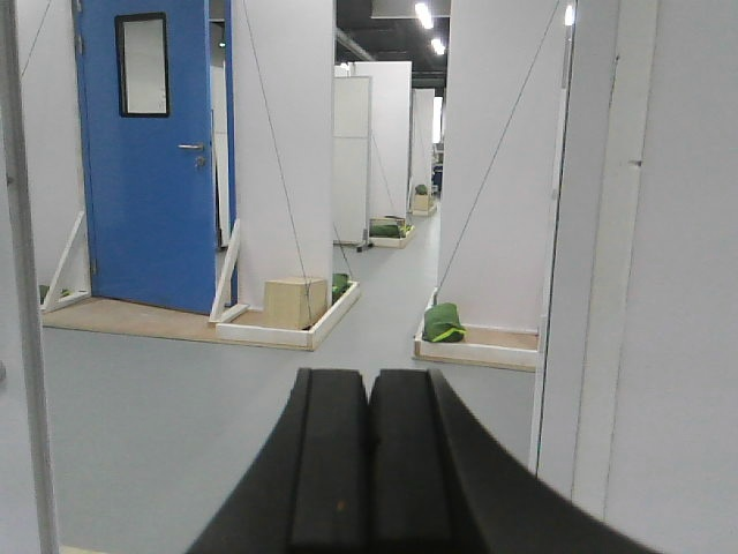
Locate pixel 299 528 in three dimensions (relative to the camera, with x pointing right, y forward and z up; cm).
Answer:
(-0.8, 7.2, -3.4)

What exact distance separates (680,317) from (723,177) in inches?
4.73

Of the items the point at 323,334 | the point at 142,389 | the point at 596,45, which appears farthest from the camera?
the point at 323,334

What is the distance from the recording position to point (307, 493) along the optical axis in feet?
0.256

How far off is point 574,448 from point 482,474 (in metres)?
0.486

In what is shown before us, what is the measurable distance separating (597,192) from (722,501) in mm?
296

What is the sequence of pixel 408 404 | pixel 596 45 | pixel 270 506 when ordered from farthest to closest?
pixel 596 45 > pixel 408 404 > pixel 270 506

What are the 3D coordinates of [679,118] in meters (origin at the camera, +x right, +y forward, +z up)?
(0.253, 0.461, 0.111)

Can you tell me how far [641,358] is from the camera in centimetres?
49.3

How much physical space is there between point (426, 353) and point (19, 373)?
2.303m

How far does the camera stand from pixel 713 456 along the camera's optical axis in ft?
1.625

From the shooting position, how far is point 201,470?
1814mm

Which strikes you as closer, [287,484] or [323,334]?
[287,484]

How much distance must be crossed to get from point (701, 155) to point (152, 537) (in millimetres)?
1560

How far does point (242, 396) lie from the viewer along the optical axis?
7.691 ft

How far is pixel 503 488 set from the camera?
0.077 metres

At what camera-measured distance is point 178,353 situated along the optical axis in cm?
282.7

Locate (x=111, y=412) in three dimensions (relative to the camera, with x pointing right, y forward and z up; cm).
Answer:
(-97.4, 220.2, -60.2)

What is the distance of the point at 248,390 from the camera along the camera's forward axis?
2.394m

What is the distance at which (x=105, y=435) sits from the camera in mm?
2033

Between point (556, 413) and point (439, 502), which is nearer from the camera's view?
point (439, 502)

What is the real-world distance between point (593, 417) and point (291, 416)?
0.476 metres

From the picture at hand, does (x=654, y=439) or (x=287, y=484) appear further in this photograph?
(x=654, y=439)
